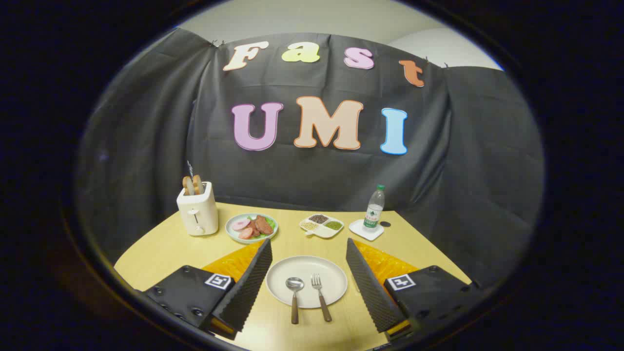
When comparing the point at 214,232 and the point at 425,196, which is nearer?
the point at 214,232

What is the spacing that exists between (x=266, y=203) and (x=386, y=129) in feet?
2.752

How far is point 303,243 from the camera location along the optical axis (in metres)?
0.530

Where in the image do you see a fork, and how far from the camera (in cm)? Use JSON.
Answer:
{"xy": [321, 301], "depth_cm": 26.2}

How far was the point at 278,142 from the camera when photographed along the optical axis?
0.803 m

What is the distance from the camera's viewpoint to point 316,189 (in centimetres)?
86.7

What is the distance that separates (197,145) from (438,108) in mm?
1584

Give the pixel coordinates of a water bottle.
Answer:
(374, 208)

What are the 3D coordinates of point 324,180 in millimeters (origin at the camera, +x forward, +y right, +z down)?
(856, 52, -11)

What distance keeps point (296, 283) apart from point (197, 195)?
508mm

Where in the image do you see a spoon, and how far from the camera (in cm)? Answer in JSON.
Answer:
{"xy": [295, 297], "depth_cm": 27.1}

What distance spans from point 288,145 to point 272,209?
38.8 centimetres

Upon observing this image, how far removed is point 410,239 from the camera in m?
0.546

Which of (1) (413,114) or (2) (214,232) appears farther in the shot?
(1) (413,114)

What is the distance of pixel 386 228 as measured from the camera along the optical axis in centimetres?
64.5

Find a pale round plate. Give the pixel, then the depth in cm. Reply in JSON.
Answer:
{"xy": [306, 273], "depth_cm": 37.0}

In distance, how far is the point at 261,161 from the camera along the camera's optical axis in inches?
32.38

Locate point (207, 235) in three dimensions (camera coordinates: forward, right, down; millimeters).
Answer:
(474, -406, 231)

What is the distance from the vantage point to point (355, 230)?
621 millimetres

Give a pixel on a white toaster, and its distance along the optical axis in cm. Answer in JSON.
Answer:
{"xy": [197, 210], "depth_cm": 43.6}

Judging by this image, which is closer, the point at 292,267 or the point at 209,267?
the point at 209,267

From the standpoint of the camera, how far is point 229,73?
68.2 cm
